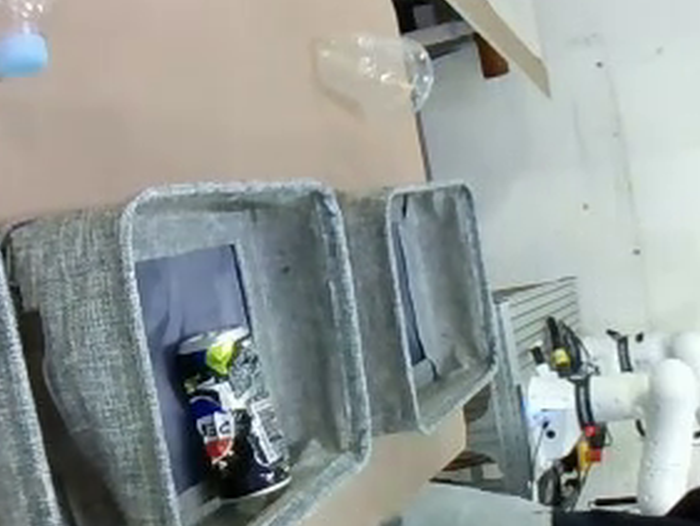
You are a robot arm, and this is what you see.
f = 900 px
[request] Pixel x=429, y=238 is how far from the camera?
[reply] About 1.044 m.
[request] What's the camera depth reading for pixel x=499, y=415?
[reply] About 2.030 m.
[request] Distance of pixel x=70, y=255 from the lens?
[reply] About 0.441 m.
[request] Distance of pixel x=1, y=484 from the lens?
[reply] About 0.376 m.
